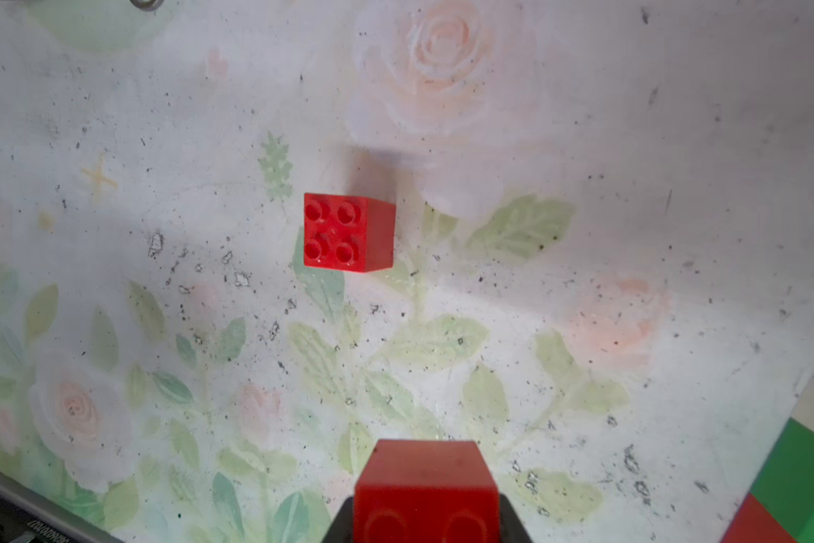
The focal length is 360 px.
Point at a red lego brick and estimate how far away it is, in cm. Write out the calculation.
Pixel: (426, 493)
Endpoints: (353, 525), (498, 525)
Size in the image = 498 - 353 = 145 px
Real size ~ 3.1 cm
Depth = focal length * real size / size in the image = 360 * 3.1 / 145 = 7.7 cm
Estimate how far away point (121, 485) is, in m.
0.289
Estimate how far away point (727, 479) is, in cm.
17.3
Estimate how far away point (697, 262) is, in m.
0.162
